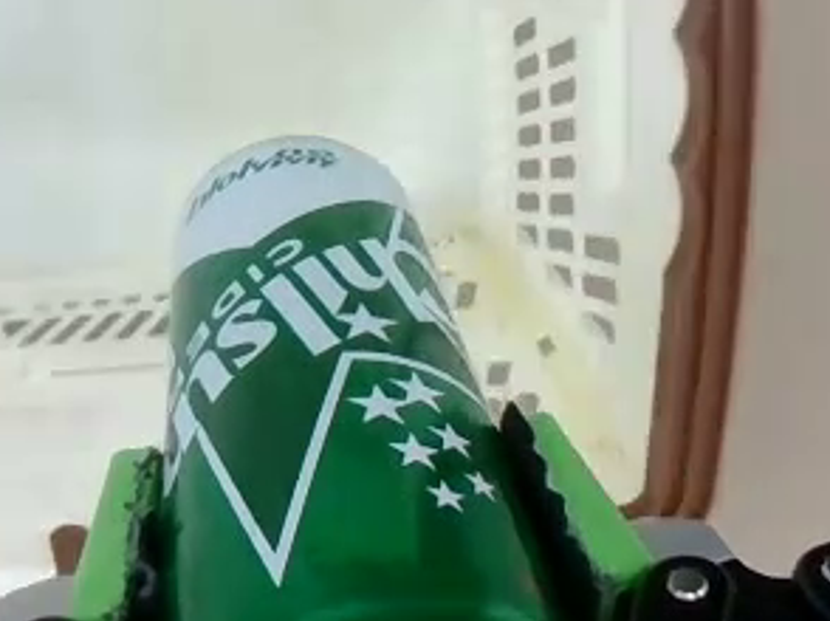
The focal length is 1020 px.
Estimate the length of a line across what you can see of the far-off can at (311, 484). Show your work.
Physical size ~ 4.4 cm
Edges: (165, 497), (503, 469)
Apparent size = sqrt((503 - 165)**2 + (497 - 469)**2) = 339 px
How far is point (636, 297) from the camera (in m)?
0.228
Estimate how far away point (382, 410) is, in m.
0.127
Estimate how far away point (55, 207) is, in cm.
40.0
